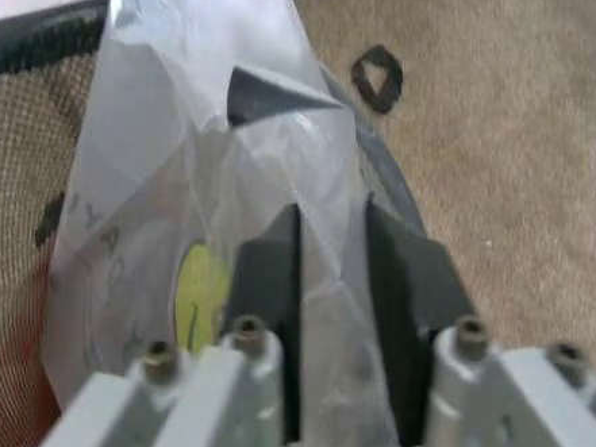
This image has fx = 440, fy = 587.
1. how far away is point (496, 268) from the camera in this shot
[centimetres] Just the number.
49.8
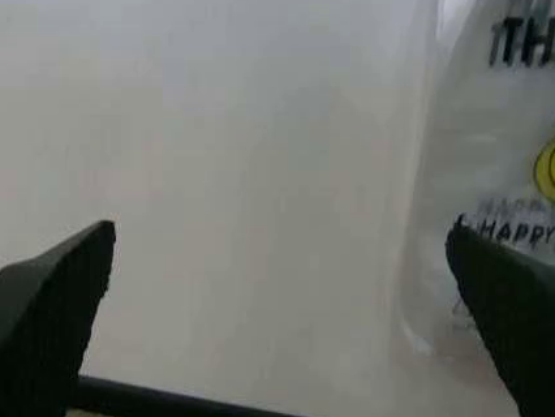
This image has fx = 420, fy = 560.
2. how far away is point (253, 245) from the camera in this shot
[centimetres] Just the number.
52.1
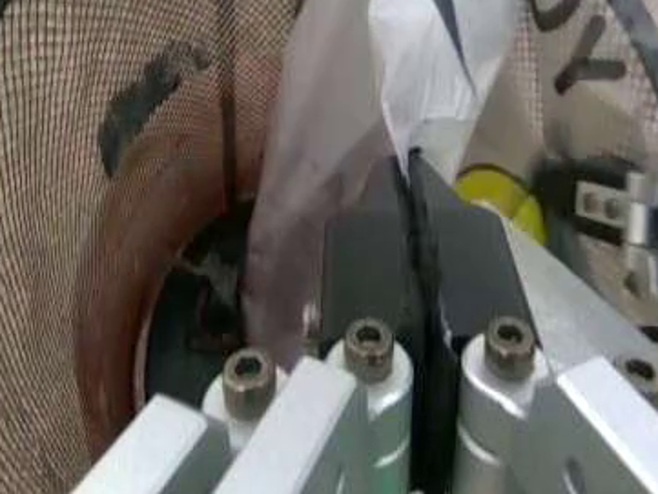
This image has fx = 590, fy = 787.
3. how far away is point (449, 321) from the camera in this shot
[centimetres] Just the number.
9.3
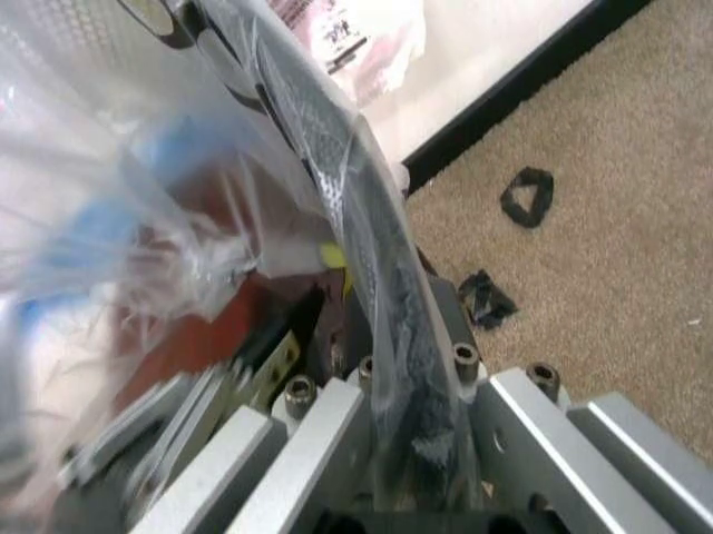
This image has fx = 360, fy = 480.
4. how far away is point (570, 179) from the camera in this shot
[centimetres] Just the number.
44.4
